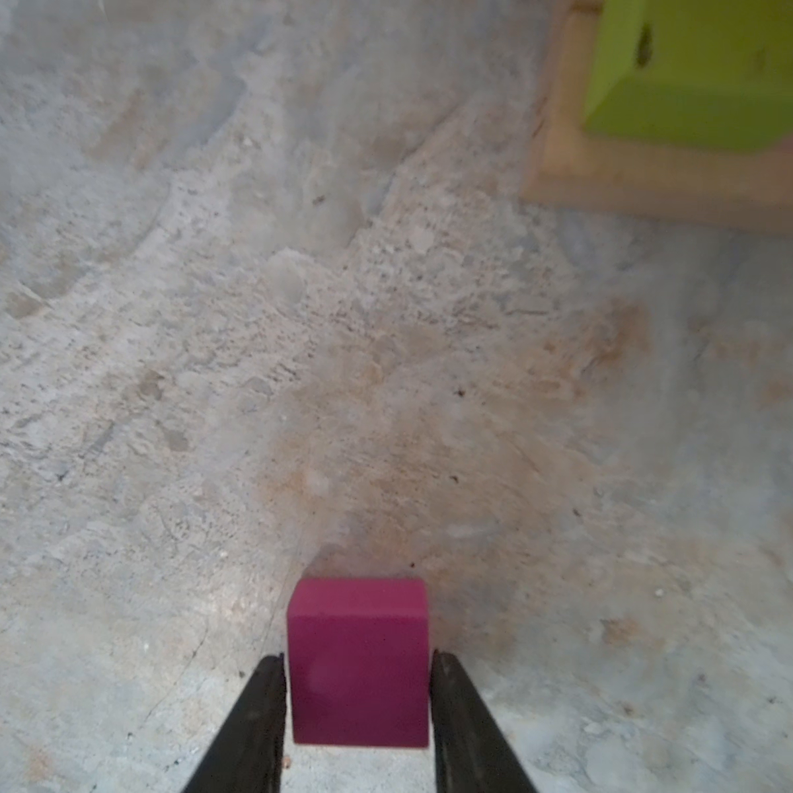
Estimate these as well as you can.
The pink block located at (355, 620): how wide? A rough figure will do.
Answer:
~3cm
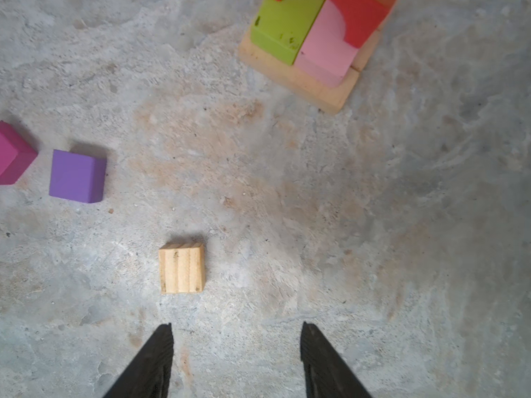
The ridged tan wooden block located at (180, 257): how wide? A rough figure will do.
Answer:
~3cm
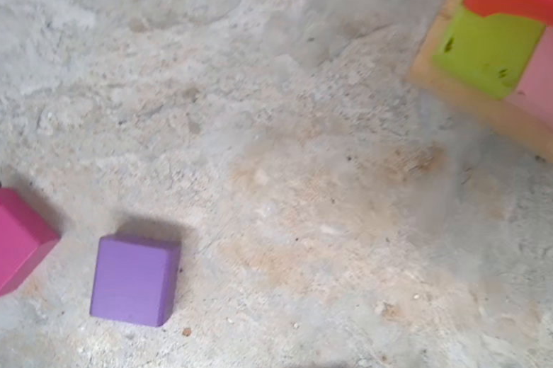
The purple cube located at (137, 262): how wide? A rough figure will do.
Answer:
~3cm
